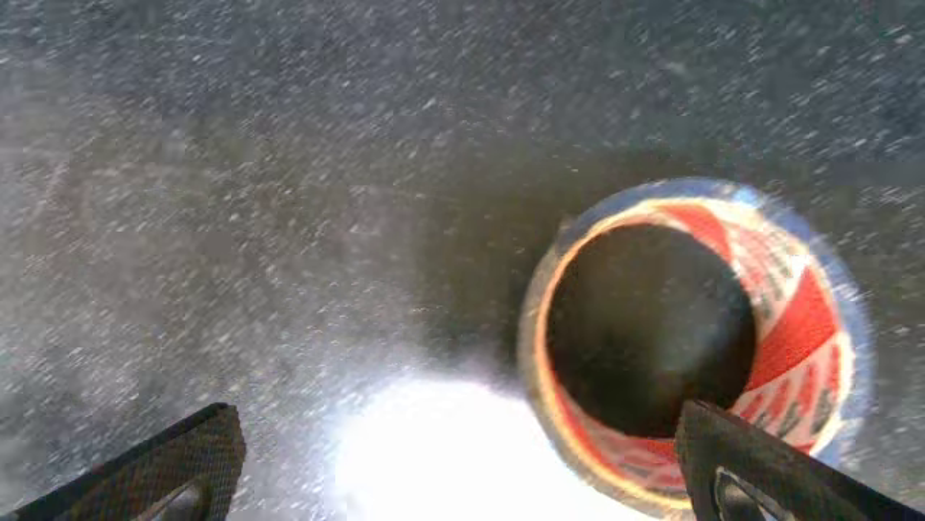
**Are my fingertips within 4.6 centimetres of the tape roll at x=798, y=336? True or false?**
false

